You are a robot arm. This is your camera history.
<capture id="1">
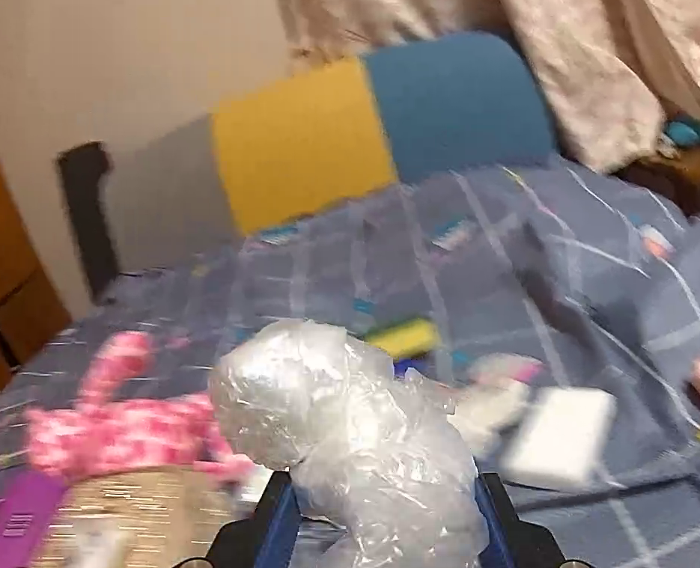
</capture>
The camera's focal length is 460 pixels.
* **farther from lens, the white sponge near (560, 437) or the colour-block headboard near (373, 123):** the colour-block headboard
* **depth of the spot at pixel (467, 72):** 36.4 inches
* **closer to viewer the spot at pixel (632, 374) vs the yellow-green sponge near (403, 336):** the spot at pixel (632, 374)
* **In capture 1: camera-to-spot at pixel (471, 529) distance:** 3.8 inches
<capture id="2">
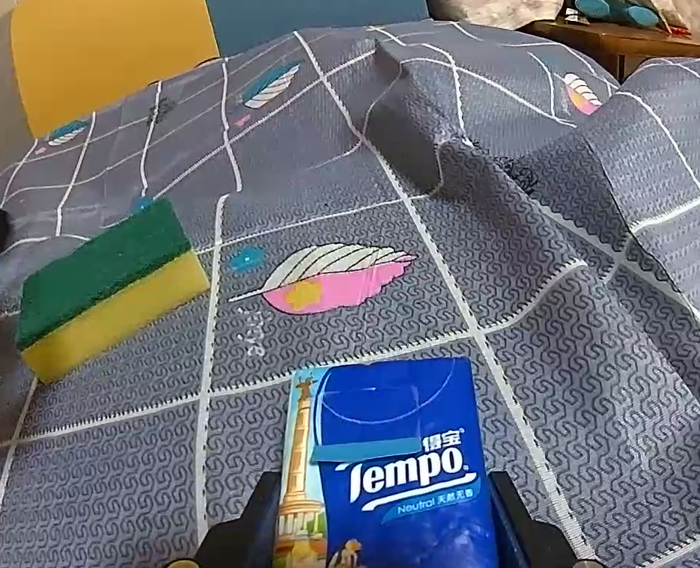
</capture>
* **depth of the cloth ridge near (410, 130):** 10.1 inches
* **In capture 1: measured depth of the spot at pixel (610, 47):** 34.8 inches
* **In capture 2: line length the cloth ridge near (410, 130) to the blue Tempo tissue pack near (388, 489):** 8.4 inches
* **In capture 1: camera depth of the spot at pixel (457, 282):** 23.2 inches
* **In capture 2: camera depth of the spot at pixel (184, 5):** 25.5 inches
